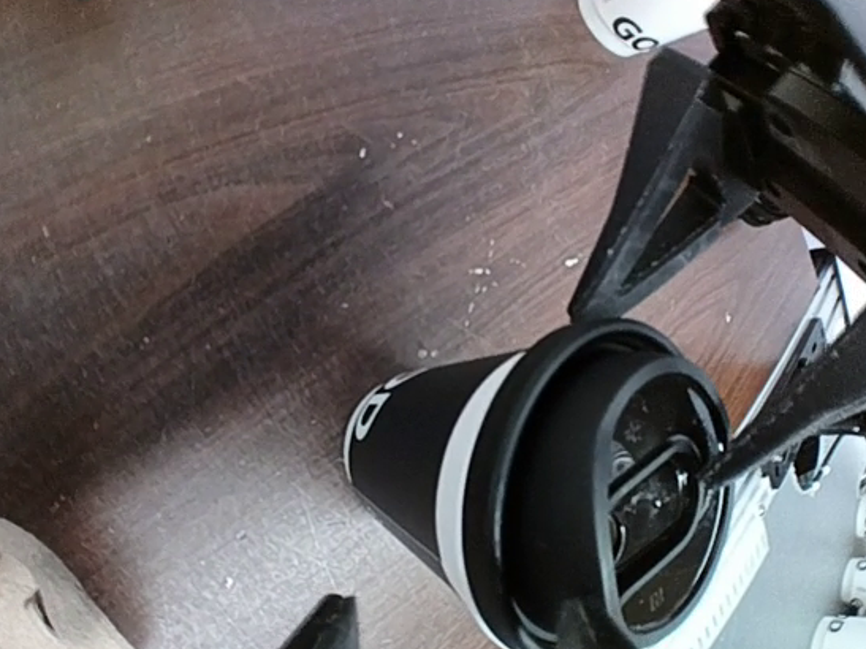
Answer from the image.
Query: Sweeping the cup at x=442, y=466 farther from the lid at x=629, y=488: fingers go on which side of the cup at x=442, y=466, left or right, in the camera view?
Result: right
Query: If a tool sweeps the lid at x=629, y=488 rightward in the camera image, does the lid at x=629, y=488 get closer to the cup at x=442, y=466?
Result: no
